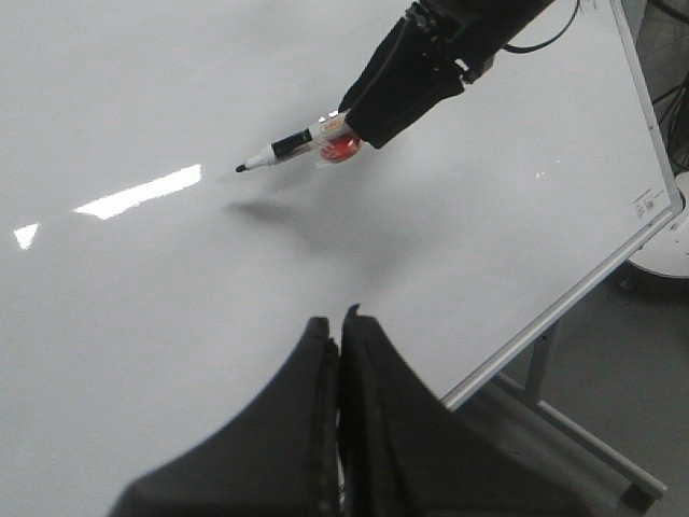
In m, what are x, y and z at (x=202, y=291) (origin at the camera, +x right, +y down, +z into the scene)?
(-0.103, 0.041, 0.382)

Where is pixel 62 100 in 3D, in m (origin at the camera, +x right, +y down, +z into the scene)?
(-0.181, -0.086, 0.342)

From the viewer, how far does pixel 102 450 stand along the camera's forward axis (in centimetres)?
34.3

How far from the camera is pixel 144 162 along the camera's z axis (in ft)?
1.20

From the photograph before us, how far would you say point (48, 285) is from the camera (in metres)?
0.33

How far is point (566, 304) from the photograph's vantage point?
0.57 m

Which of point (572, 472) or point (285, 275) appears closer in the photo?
point (285, 275)

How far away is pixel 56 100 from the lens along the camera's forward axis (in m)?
0.34

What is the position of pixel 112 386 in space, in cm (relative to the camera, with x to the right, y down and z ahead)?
(-15.2, 9.9, 34.6)

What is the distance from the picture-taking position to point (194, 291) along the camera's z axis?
0.38 metres

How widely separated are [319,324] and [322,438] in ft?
0.16

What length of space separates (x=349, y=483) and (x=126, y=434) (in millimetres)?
311

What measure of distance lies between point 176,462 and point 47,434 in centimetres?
32.4

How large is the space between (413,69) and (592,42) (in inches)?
15.66

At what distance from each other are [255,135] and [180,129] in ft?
0.19

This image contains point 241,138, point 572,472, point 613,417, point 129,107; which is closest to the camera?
point 129,107

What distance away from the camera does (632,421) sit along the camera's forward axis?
4.463ft

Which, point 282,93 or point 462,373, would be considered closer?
point 282,93

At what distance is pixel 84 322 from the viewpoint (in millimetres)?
339

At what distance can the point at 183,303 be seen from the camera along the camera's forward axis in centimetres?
37.5

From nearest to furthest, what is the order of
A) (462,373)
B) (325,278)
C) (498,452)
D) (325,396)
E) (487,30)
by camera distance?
1. (498,452)
2. (325,396)
3. (487,30)
4. (325,278)
5. (462,373)

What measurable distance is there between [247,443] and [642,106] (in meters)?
0.71

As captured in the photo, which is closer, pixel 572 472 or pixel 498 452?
pixel 498 452
